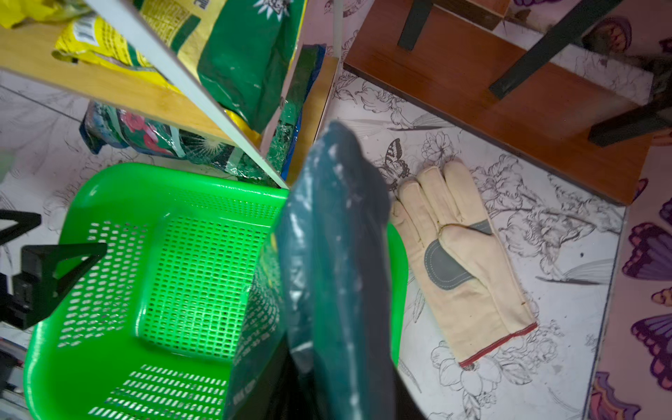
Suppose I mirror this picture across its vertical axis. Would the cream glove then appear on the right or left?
Left.
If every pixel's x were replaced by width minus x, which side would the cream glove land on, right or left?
Left.
